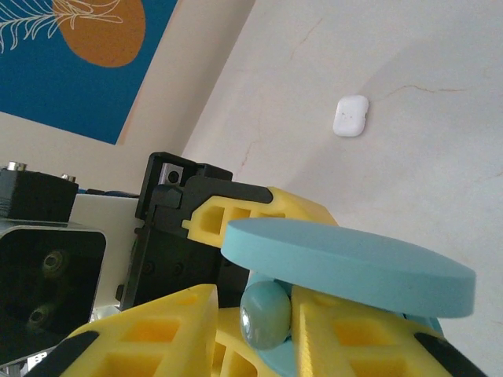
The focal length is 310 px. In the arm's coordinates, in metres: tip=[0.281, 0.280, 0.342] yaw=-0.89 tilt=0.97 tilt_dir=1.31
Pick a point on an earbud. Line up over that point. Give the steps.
Earbud: at (266, 314)
Where the gripper would land: (254, 299)
Gap right in the image ≈ 0.010 m
Gap up in the image ≈ -0.003 m
Image right, in the arm's axes = (cos(yaw), sin(yaw)) = (cos(-0.89), sin(-0.89)) = (0.629, -0.777)
Image up, in the arm's axes = (-sin(yaw), cos(yaw)) = (0.777, 0.629)
Move = gap right * image right + gap up * image up = 0.010 * (0.629, -0.777) + (-0.003) * (0.777, 0.629) = (0.004, -0.010) m
Goal = tip + move = (0.281, 0.280) + (0.004, -0.010) = (0.285, 0.270) m
Length of the move = sqrt(0.004^2 + (-0.010)^2) = 0.011 m
Lined up before the move (within 0.02 m)? 0.011 < 0.02, so yes
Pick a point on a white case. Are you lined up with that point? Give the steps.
White case: at (350, 115)
Where the gripper would land: (254, 299)
Gap right in the image ≈ -0.084 m (measured parallel to the ground, though from here the point appears right of the landing spot)
Gap up in the image ≈ 0.221 m
Image right, in the arm's axes = (cos(yaw), sin(yaw)) = (cos(-0.89), sin(-0.89)) = (0.629, -0.777)
Image up, in the arm's axes = (-sin(yaw), cos(yaw)) = (0.777, 0.629)
Move = gap right * image right + gap up * image up = -0.084 * (0.629, -0.777) + 0.221 * (0.777, 0.629) = (0.119, 0.204) m
Goal = tip + move = (0.281, 0.280) + (0.119, 0.204) = (0.400, 0.484) m
Length of the move = sqrt(0.119^2 + 0.204^2) = 0.236 m
Lined up (within 0.02 m)? 0.236 >= 0.02, so no
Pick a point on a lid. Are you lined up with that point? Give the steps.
Lid: at (354, 267)
Where the gripper would land: (254, 299)
Gap right in the image ≈ 0.040 m
Gap up in the image ≈ 0.010 m
Image right, in the arm's axes = (cos(yaw), sin(yaw)) = (cos(-0.89), sin(-0.89)) = (0.629, -0.777)
Image up, in the arm's axes = (-sin(yaw), cos(yaw)) = (0.777, 0.629)
Move = gap right * image right + gap up * image up = 0.040 * (0.629, -0.777) + 0.010 * (0.777, 0.629) = (0.033, -0.025) m
Goal = tip + move = (0.281, 0.280) + (0.033, -0.025) = (0.314, 0.255) m
Length of the move = sqrt(0.033^2 + (-0.025)^2) = 0.041 m
Lined up (within 0.02 m)? 0.041 >= 0.02, so no
